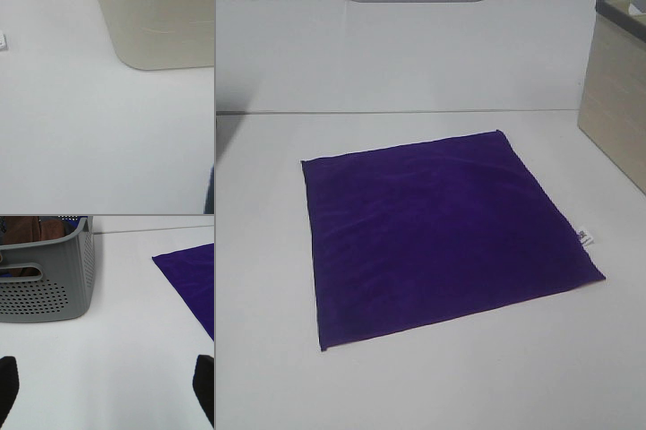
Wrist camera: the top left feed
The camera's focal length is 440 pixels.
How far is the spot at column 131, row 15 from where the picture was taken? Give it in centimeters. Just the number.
40.6
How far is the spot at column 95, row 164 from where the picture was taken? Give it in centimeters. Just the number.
39.8
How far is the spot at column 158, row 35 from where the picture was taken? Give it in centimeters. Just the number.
41.2
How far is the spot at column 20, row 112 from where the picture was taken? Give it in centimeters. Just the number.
41.9
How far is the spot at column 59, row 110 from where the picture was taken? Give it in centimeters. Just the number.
42.8
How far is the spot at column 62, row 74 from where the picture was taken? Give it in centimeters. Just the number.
45.6
